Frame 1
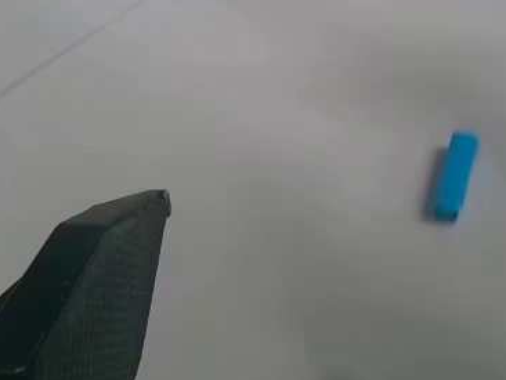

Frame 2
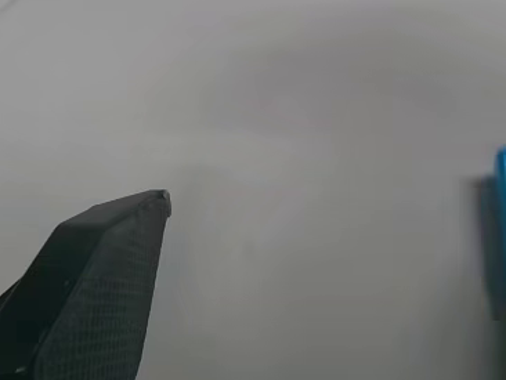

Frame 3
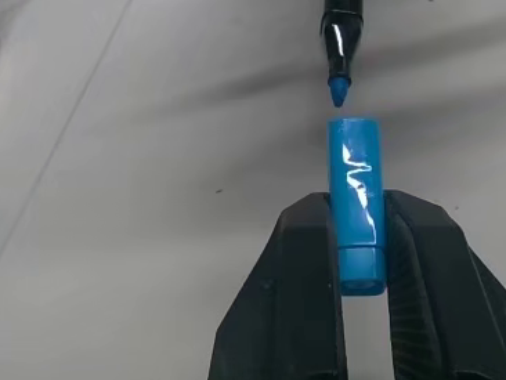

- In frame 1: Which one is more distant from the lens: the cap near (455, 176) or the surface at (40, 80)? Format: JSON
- {"result": "surface at (40, 80)"}
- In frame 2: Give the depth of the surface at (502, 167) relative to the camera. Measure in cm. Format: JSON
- {"result_cm": 10.9}
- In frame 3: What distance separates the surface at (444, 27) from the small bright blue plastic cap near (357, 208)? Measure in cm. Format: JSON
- {"result_cm": 13.9}
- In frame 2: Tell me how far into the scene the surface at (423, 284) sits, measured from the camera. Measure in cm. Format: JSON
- {"result_cm": 10.7}
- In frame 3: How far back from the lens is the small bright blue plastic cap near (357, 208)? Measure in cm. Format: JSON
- {"result_cm": 9.5}
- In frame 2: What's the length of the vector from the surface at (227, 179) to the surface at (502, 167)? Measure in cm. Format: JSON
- {"result_cm": 6.2}
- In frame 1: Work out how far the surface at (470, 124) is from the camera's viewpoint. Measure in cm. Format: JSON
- {"result_cm": 20.5}
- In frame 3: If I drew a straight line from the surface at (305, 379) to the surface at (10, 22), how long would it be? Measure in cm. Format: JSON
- {"result_cm": 49.5}
